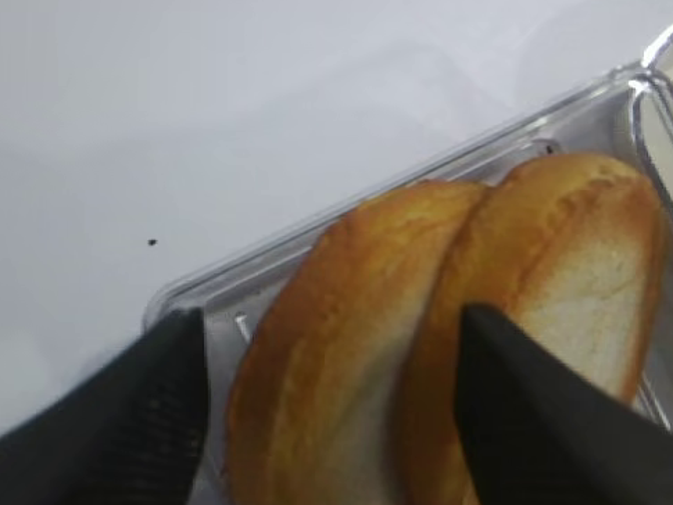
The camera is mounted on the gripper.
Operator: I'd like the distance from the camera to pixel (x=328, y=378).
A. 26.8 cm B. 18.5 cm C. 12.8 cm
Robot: C. 12.8 cm
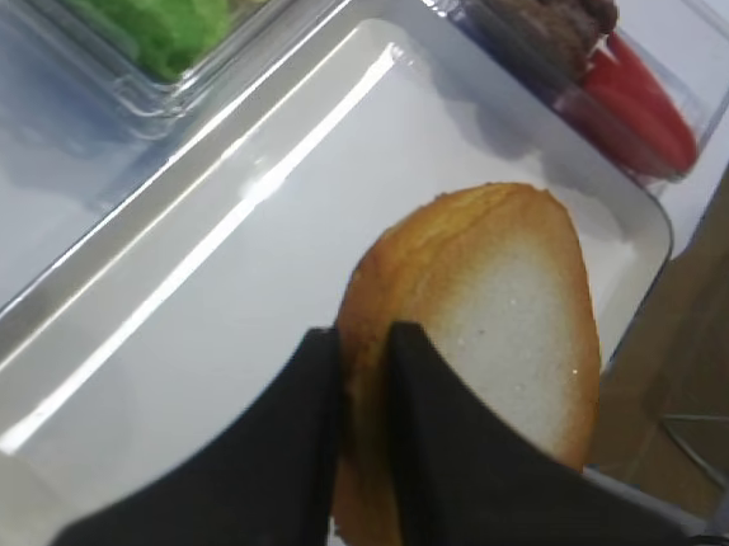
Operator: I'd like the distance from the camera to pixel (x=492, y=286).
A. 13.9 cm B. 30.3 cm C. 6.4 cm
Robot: A. 13.9 cm
